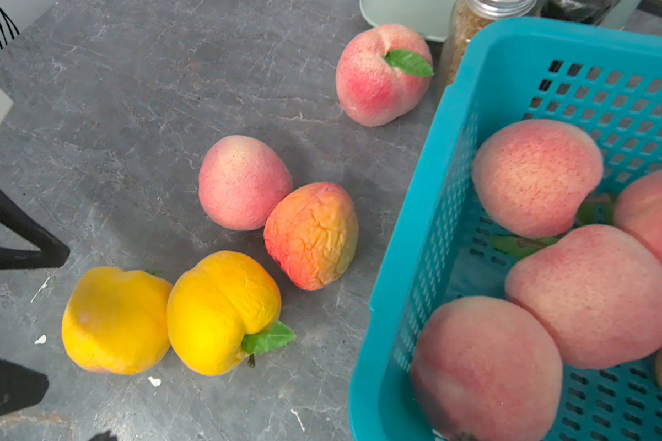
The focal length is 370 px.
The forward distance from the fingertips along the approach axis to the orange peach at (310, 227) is 154 millimeters.
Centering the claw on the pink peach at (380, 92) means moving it 74 millimeters to the right and 30 millimeters up.
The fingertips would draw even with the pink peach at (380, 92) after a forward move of 234 millimeters.
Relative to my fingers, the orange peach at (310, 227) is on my right.
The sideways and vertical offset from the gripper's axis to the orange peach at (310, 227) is 17 millimeters to the right and 38 millimeters down.
